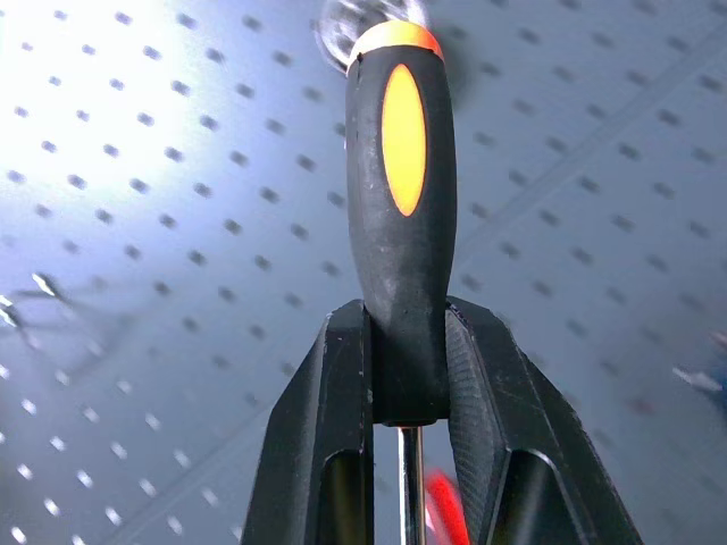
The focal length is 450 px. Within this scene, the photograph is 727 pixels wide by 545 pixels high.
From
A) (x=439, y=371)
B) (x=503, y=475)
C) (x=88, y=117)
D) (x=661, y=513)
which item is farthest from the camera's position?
(x=88, y=117)

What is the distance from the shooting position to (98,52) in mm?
278

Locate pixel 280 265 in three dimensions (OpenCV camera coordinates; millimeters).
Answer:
(-48, -7, 267)

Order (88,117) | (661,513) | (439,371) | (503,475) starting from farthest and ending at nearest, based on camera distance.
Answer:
(88,117) → (661,513) → (439,371) → (503,475)

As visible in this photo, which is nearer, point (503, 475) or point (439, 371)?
point (503, 475)

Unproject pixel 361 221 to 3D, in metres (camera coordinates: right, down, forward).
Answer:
(0.000, -0.011, 0.094)

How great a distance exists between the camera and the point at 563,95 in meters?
0.251

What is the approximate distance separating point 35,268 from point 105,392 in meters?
0.091

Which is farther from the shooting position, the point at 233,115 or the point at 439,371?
the point at 233,115

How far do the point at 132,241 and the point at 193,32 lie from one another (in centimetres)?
13.5

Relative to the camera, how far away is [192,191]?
0.893 ft

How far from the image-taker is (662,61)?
246 mm

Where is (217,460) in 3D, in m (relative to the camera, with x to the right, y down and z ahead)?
(-0.087, 0.112, 0.270)

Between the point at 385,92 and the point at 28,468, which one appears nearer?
the point at 385,92

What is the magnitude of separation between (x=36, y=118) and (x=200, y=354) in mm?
185

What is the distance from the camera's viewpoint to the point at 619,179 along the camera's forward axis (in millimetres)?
248

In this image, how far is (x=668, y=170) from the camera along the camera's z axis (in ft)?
0.804

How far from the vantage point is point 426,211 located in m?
0.091

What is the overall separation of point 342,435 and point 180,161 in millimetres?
255

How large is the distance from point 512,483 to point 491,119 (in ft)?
0.766

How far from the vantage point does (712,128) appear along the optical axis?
0.797ft

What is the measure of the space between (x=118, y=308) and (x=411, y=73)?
0.823 ft

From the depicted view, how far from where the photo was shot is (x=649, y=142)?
0.246m
